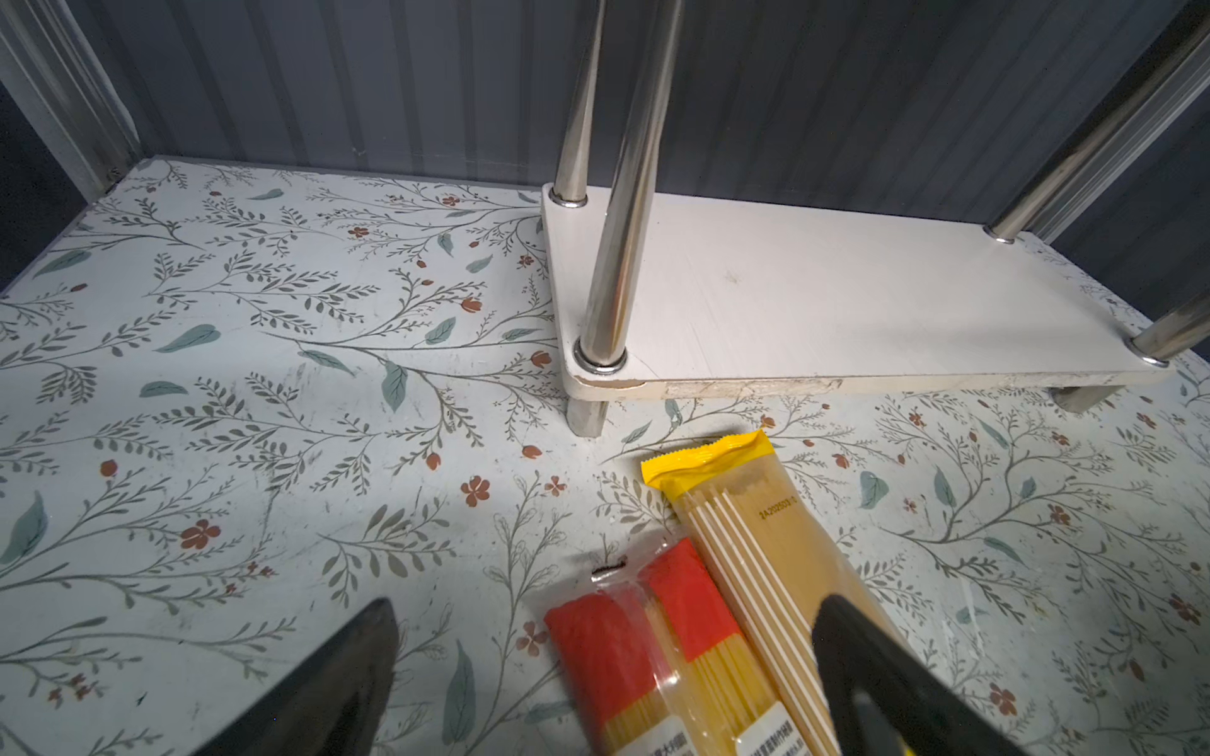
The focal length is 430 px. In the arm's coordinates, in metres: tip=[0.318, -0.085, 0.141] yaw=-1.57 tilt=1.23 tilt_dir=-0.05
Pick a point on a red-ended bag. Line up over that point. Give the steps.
Red-ended bag: at (609, 647)
Going straight down, the gripper lands at: (557, 716)
Offset right in the image ≈ 0.019 m
Offset up in the image ≈ 0.019 m
Image right, in the arm's axes = (cos(yaw), sin(yaw)) = (cos(-1.57), sin(-1.57)) = (0.001, -1.000)
Image up, in the arm's axes = (-sin(yaw), cos(yaw)) = (1.000, 0.001)
Move = offset right × image right + offset up × image up = 0.019 × (0.001, -1.000) + 0.019 × (1.000, 0.001) = (0.019, -0.019) m
Target = tip + move = (0.318, -0.085) + (0.019, -0.019) = (0.337, -0.104) m
Distance to move = √(0.019² + (-0.019)²) = 0.027 m
Lined up already (within 0.02 m)? 0.027 ≥ 0.02, so no
